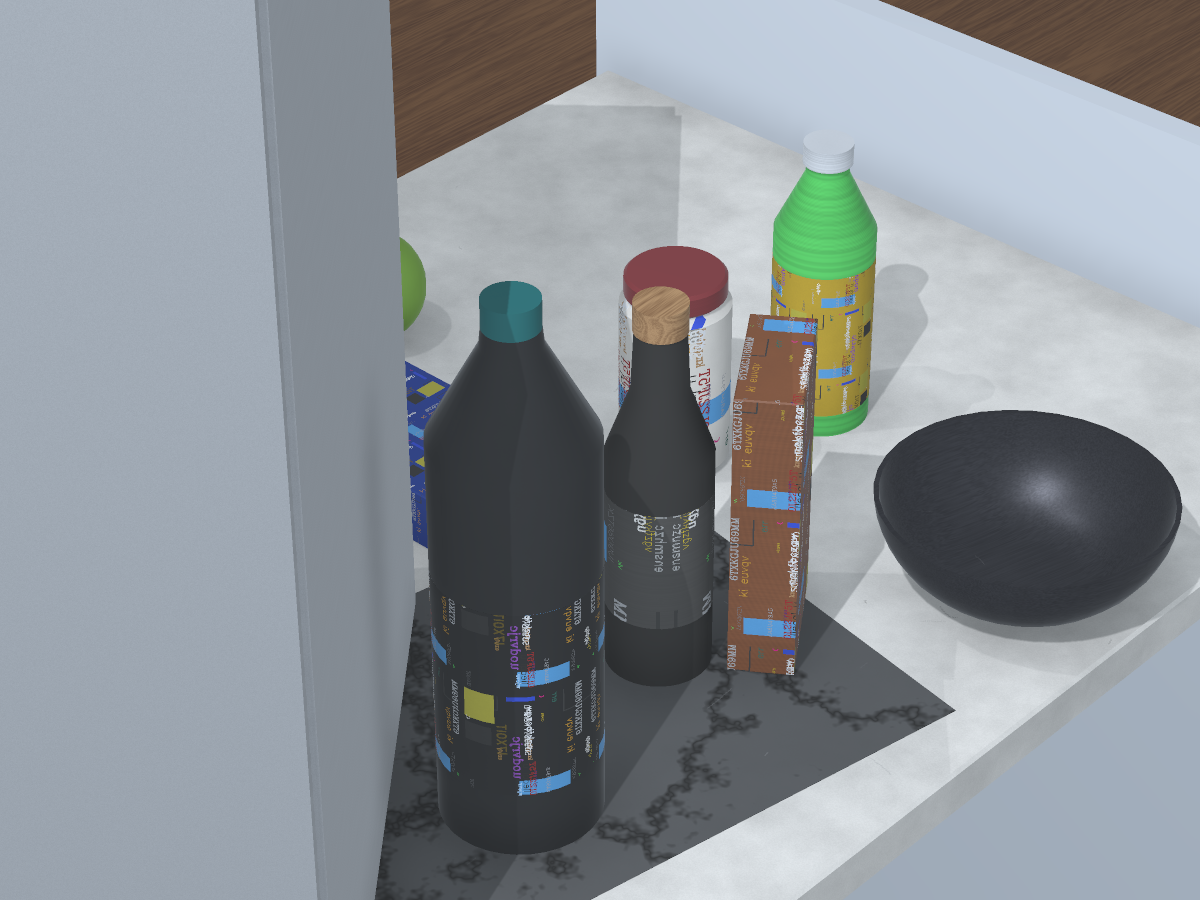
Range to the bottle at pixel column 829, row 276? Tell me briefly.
About 6.4 ft from the camera.

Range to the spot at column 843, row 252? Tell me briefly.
About 6.3 ft from the camera.

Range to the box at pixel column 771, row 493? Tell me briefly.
About 5.7 ft from the camera.

